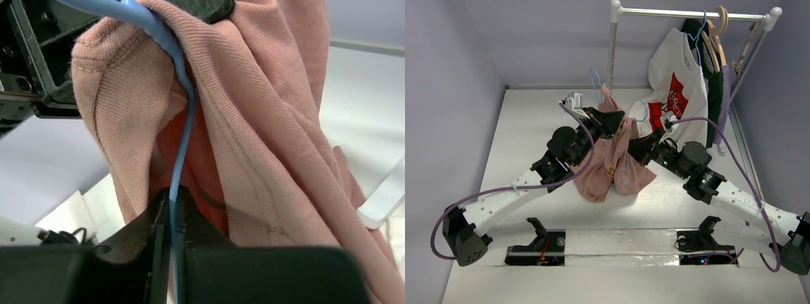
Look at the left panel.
How far into the scene is the pink shirt at [273, 116], counting from the camera?
=> ~11.3 cm
The gripper needs to line up with the pink shirt at [273, 116]; what side-to-side move does that take?
=> 3.9 cm right
